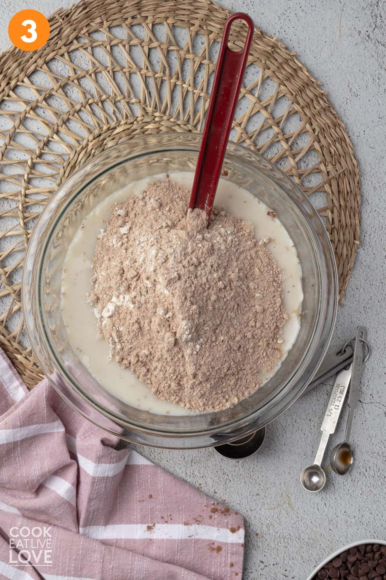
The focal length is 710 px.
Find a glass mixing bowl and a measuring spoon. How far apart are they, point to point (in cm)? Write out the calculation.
Glass mixing bowl: at (50, 288), depth: about 53.7 cm
Measuring spoon: at (327, 429), depth: about 59.4 cm
Difference in the image plane: about 25.1 cm
Depth difference = 59.4 - 53.7 = 5.7 cm
Distance = sqrt(difference in the image plane^2 + depth difference^2) = sqrt(25.1^2 + 5.7^2) = 25.7 cm
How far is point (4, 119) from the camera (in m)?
0.589
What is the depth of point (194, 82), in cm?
58.2
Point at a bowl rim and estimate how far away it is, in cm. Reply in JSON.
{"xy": [307, 357], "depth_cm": 53.5}
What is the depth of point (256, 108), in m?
0.581
